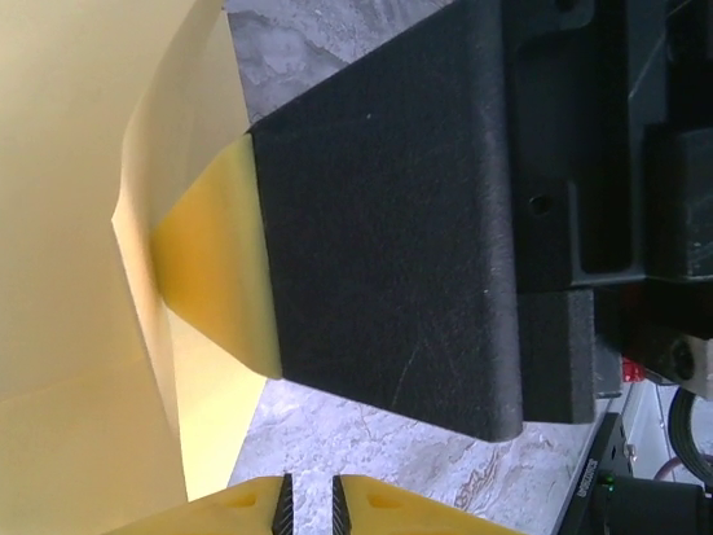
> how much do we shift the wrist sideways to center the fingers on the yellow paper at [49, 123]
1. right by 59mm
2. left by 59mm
2
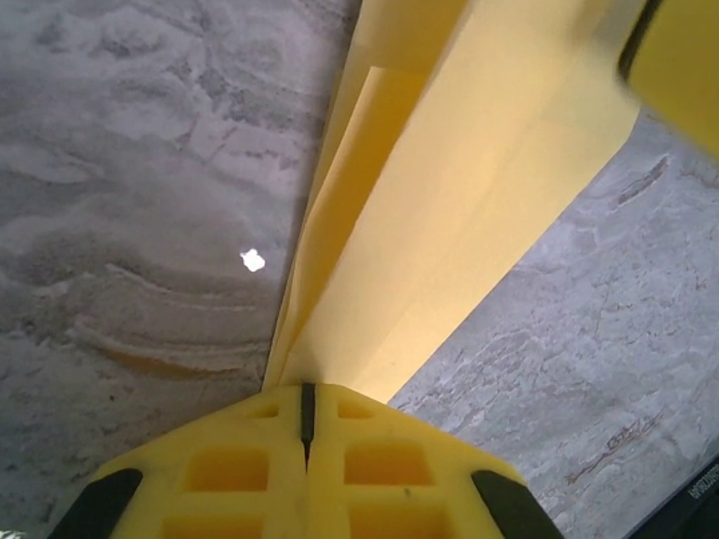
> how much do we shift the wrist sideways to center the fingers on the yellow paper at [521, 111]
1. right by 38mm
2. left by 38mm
1
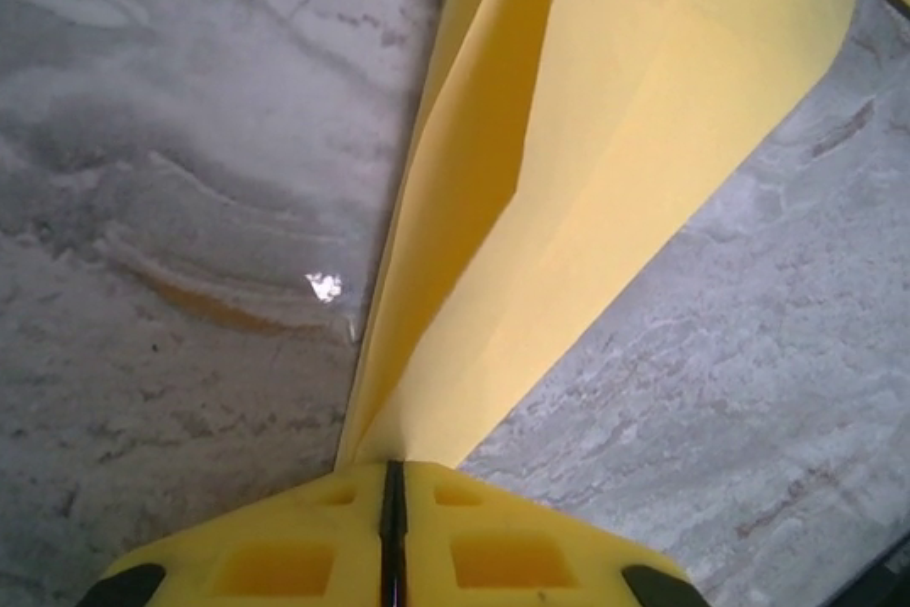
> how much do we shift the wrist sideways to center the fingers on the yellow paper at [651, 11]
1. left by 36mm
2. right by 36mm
2
